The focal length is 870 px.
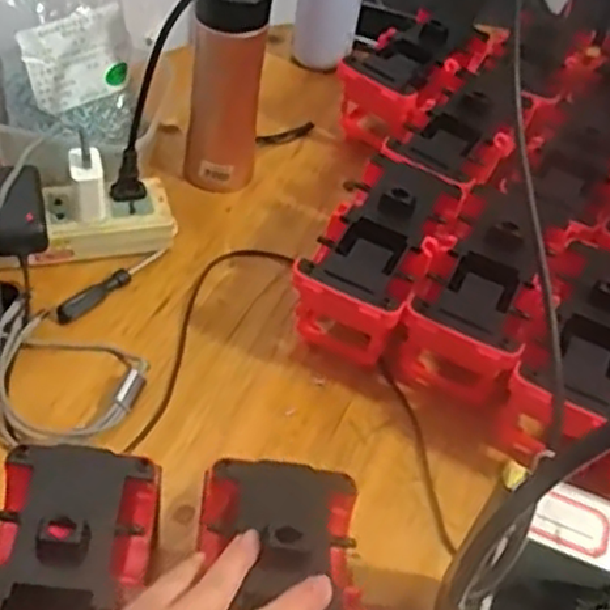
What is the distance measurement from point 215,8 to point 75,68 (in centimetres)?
14.2

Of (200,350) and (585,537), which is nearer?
(585,537)

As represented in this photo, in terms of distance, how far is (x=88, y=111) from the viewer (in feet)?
2.377

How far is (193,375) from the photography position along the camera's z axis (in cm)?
64.7

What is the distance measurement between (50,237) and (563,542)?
17.13 inches

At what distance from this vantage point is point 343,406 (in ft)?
2.126

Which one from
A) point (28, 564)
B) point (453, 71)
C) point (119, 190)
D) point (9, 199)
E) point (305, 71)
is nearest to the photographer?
point (28, 564)

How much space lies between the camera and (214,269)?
718mm

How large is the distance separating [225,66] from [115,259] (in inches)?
7.17

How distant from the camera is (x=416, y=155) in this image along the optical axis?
28.26 inches

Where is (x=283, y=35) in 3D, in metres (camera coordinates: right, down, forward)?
(-0.024, -0.304, 0.971)

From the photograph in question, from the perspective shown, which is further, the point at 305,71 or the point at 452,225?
the point at 305,71

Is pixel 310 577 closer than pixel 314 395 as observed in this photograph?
Yes

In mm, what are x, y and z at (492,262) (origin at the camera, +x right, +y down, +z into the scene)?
(133, -31, 629)

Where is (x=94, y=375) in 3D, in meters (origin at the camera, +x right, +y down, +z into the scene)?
(-0.153, 0.051, 0.635)

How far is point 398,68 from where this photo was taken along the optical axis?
822 millimetres

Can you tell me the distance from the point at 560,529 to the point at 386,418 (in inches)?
8.86

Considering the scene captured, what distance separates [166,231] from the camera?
0.703 metres

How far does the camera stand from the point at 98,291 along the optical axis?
26.71 inches

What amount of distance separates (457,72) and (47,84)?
369mm

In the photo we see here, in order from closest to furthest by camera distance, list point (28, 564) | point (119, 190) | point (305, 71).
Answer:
1. point (28, 564)
2. point (119, 190)
3. point (305, 71)

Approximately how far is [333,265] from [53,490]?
25.6 centimetres

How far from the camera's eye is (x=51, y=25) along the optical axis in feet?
2.238
